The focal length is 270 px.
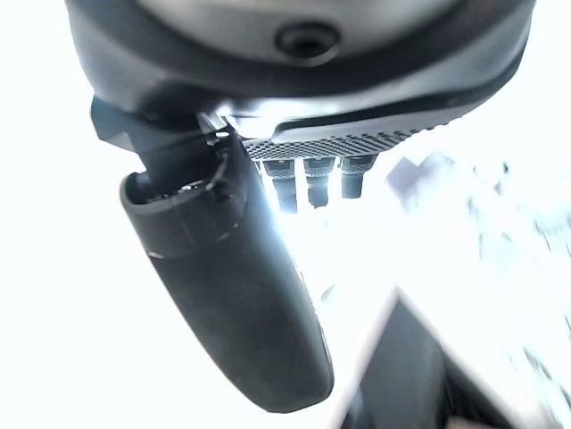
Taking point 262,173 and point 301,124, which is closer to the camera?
point 301,124

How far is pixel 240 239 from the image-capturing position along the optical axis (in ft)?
0.206

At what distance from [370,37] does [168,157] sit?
4.5 centimetres

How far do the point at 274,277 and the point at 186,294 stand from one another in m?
0.022

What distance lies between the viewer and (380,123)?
6.2 cm

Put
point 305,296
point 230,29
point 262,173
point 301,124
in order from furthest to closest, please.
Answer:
1. point 262,173
2. point 305,296
3. point 301,124
4. point 230,29

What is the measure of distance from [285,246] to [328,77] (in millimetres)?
44

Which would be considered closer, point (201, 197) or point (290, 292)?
point (201, 197)

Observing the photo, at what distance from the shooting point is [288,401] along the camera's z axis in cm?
9.7

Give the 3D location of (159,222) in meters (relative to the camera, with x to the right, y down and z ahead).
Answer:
(-0.027, 0.000, 0.058)

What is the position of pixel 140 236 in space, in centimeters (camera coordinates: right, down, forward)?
(-3.2, 0.3, 6.1)

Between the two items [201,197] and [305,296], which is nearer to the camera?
[201,197]

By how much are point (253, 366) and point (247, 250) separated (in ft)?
0.140

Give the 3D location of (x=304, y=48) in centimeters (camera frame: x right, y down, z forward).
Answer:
(0.3, -2.9, 4.5)

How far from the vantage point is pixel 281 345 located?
8.2cm

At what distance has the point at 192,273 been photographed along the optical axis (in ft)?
0.211

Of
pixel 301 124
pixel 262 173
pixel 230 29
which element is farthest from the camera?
pixel 262 173

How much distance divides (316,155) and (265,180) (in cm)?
4.7

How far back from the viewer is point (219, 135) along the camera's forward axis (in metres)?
0.060

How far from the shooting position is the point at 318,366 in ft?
0.307

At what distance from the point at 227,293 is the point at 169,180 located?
3.1 centimetres

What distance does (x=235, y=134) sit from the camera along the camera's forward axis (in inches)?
2.52

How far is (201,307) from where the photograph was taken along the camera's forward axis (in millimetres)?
70
